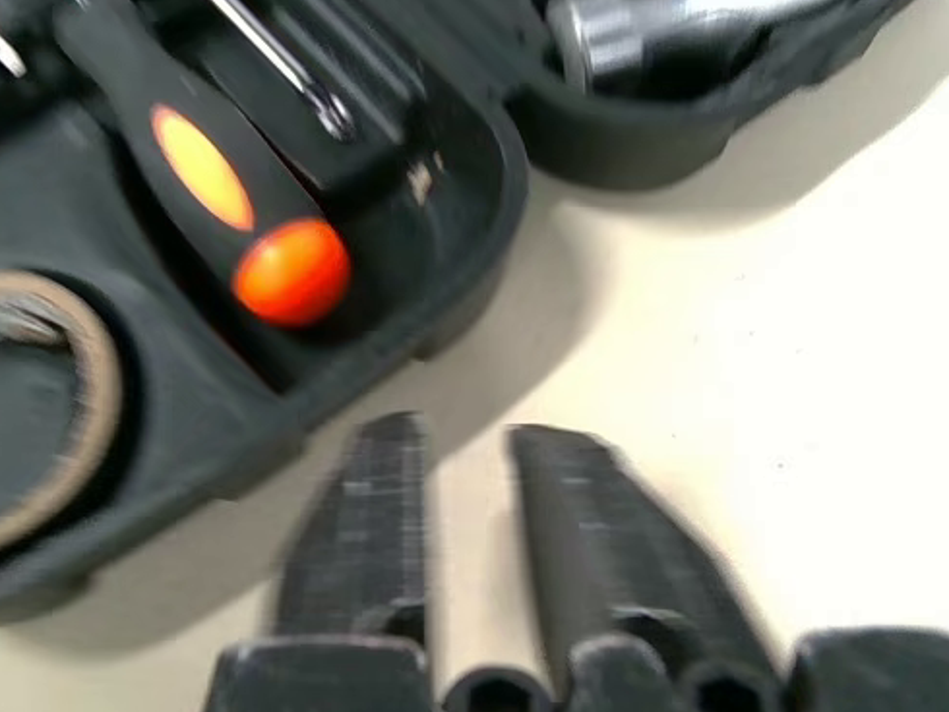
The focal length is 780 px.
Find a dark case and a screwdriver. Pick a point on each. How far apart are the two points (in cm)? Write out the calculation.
Dark case: pixel (434, 47), depth ≈ 15.0 cm
Screwdriver: pixel (223, 186), depth ≈ 14.2 cm
Offset across the image ≈ 4.9 cm
Depth offset = 15.0 − 14.2 = 0.8 cm
Distance = √(offset across the image² + depth offset²) = √(4.9² + 0.8²) = 5.0 cm
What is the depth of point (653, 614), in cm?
7.0
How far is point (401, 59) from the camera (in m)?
0.154
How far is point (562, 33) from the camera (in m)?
0.158
